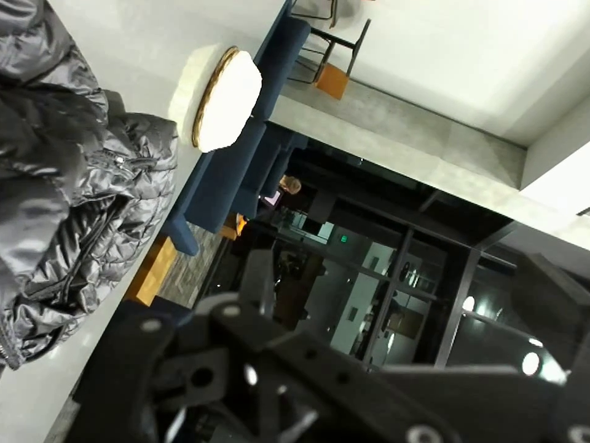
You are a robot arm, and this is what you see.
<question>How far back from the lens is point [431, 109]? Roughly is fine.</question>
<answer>542 cm.</answer>
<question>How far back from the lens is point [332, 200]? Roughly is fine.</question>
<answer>710 cm.</answer>
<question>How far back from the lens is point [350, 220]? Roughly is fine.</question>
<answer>743 cm.</answer>
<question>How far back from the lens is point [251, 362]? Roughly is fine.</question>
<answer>10 cm.</answer>
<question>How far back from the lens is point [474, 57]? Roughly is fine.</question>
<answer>425 cm.</answer>
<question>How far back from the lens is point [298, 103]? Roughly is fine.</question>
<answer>559 cm.</answer>
